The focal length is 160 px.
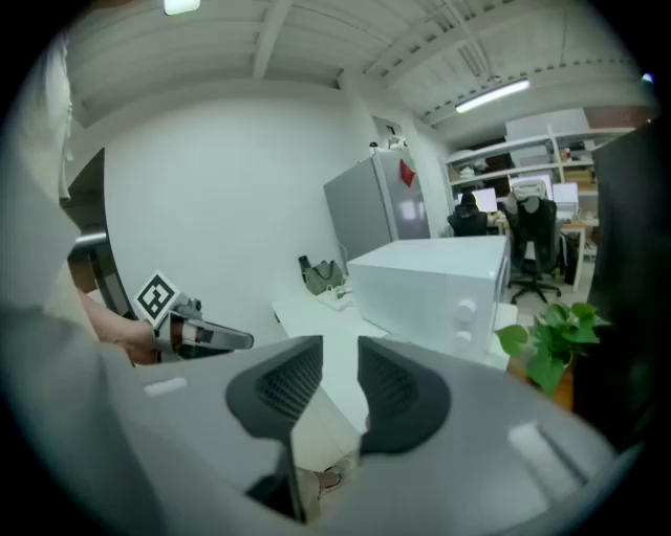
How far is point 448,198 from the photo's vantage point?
8.212 ft

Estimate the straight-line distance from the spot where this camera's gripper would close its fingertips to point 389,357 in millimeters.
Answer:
47

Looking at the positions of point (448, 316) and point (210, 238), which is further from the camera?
point (210, 238)

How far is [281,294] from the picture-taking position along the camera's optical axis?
1.12 meters

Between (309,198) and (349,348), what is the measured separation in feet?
3.53

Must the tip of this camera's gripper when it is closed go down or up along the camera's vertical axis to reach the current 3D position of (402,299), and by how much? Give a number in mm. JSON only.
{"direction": "down", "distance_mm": 49}

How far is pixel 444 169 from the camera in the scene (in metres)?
2.39

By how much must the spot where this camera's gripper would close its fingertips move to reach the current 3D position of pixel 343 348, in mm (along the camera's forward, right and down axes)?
(399, 26, 242)

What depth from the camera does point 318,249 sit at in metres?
1.24

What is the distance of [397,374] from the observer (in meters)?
0.07

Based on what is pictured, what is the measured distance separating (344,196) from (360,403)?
1.10 m

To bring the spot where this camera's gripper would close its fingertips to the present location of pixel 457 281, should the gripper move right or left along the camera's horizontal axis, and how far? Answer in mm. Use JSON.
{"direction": "right", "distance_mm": 236}

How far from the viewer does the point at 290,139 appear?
105.9cm

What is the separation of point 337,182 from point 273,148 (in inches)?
22.59

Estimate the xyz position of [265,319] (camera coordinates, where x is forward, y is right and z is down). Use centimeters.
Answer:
(106.4, -52.7, 42.1)

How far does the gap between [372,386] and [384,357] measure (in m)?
0.03

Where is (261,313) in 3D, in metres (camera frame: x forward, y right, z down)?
(1.051, -0.550, 0.370)

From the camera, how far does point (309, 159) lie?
1150mm

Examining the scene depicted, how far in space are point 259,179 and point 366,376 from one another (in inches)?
49.42

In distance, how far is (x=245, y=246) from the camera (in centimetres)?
98.3

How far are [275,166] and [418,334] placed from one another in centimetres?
130.7

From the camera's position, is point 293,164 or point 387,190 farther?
point 293,164

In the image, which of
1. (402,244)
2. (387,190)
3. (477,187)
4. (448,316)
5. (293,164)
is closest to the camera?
(448,316)

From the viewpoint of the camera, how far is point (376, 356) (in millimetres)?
85

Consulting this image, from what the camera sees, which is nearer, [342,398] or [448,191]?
[342,398]

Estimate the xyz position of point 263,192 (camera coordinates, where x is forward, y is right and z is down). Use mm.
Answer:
(1009, -524, -499)

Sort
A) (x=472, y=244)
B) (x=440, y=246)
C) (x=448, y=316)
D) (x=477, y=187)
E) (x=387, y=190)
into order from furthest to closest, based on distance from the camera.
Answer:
(x=477, y=187) → (x=387, y=190) → (x=440, y=246) → (x=472, y=244) → (x=448, y=316)
